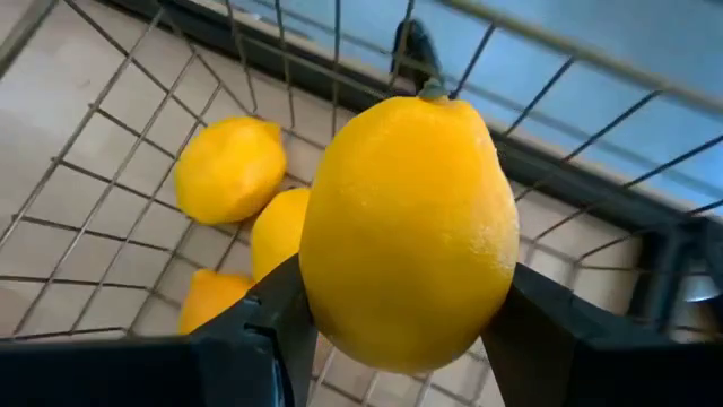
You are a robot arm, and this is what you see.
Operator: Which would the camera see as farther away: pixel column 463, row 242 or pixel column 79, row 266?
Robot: pixel column 79, row 266
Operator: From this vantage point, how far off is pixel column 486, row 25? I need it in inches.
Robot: 11 inches
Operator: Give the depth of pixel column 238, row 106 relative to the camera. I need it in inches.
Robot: 10 inches
